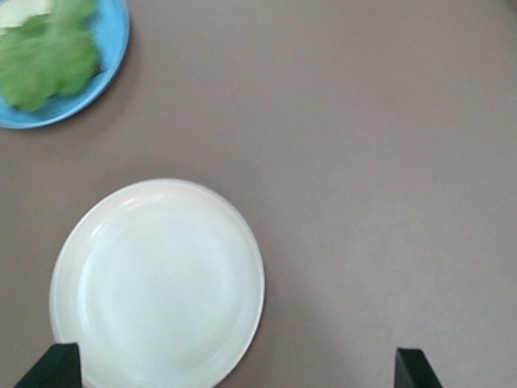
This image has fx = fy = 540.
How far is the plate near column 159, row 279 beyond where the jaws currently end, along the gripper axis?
~32.6 cm.

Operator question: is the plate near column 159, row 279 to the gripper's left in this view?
Yes.

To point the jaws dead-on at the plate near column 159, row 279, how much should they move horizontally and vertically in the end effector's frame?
9.6 cm left and 8.5 cm down.

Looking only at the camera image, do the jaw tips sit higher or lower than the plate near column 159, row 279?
Lower.

